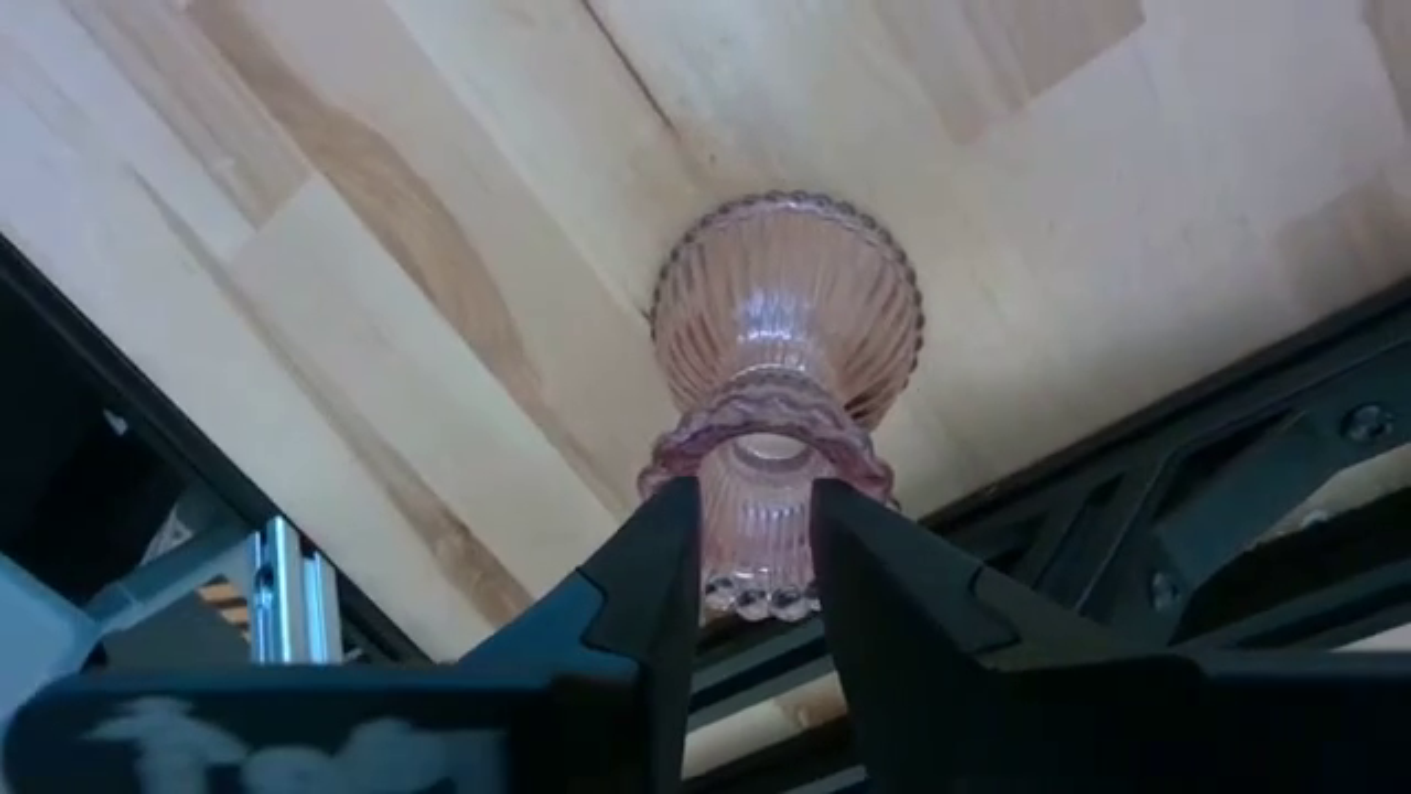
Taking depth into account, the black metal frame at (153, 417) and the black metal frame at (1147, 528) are 283 mm apart.
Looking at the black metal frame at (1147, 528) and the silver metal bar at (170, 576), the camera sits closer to the black metal frame.
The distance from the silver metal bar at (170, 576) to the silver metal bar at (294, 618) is 50 mm.
